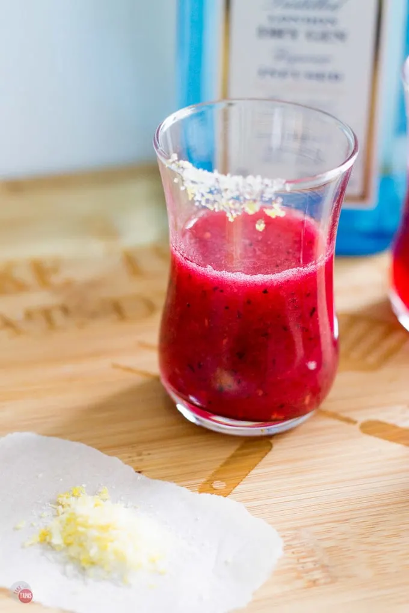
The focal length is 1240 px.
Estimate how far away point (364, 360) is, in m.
0.454
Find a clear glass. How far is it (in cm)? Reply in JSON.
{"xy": [250, 262], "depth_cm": 38.4}
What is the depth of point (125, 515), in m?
0.374
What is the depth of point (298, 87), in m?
0.488
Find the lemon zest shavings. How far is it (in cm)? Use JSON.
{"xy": [103, 536], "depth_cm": 36.3}
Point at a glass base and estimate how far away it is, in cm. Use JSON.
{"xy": [233, 423], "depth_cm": 40.6}
